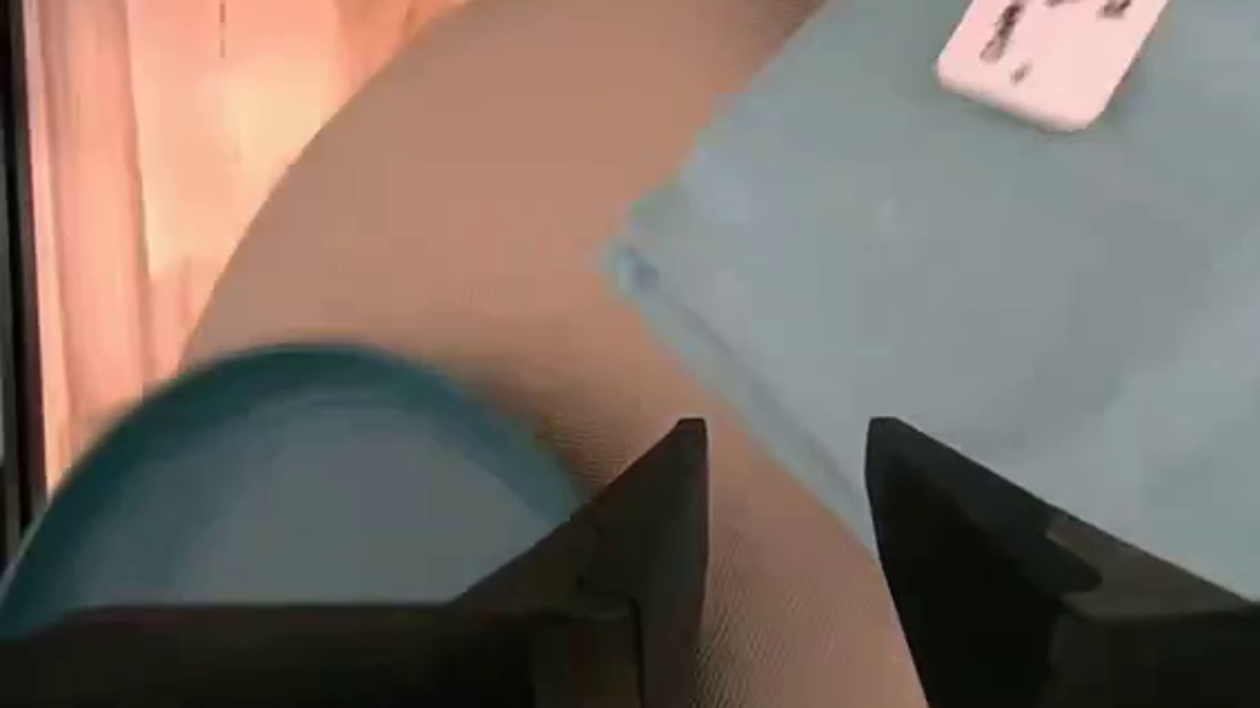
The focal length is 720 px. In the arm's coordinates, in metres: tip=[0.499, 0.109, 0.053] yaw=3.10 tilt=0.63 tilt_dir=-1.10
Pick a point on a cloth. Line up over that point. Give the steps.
Cloth: at (1116, 297)
Spot straight below the gripper: (847, 449)
Error right in the image ~ 0.055 m
Error up in the image ~ 0.030 m
Image right, in the arm's axes = (cos(yaw), sin(yaw)) = (cos(3.10), sin(3.10)) = (-0.999, 0.042)
Image up, in the arm's axes = (-sin(yaw), cos(yaw)) = (-0.042, -0.999)
Move = error right * image right + error up * image up = 0.055 * (-0.999, 0.042) + 0.030 * (-0.042, -0.999) = (-0.056, -0.028) m
New position = tip + move = (0.499, 0.109) + (-0.056, -0.028) = (0.443, 0.081) m
Length of the move = sqrt((-0.056)**2 + (-0.028)**2) = 0.063 m
Lined up before the move (within 0.02 m)? 0.063 >= 0.02, so no
